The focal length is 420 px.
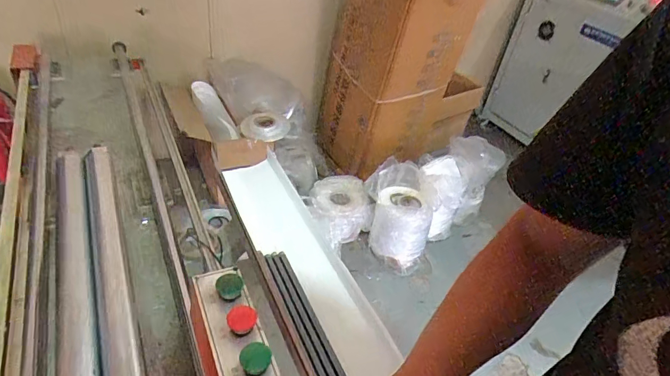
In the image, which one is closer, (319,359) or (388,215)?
(319,359)

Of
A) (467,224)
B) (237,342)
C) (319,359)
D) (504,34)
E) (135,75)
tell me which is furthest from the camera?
(504,34)

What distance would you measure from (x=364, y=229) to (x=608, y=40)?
157.2 cm

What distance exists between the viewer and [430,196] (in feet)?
5.76

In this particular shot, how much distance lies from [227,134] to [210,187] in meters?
0.28

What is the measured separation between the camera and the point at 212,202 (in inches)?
78.25

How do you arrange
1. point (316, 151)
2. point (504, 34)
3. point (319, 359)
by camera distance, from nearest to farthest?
point (319, 359)
point (316, 151)
point (504, 34)

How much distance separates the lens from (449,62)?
6.314 ft

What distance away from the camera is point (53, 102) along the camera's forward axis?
127.9 cm

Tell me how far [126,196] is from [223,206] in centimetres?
101.7

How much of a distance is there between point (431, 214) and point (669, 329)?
152.9 centimetres

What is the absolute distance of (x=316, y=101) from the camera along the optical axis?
2.12 m

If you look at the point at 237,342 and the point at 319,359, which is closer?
the point at 237,342

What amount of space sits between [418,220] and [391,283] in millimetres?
286

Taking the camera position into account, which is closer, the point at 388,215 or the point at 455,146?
the point at 388,215

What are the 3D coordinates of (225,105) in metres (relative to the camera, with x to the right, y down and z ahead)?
(-0.508, -0.380, 1.956)

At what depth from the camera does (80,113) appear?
124.4cm

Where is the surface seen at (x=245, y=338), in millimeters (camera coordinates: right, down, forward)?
(-119, 200, 563)

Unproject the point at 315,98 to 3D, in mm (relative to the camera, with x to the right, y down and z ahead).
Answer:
(-95, -437, 2064)

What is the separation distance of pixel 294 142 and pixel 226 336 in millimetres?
1723

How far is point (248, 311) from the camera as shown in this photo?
577 mm

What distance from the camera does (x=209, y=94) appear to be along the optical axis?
1.92 meters

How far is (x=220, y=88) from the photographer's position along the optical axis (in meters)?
1.98
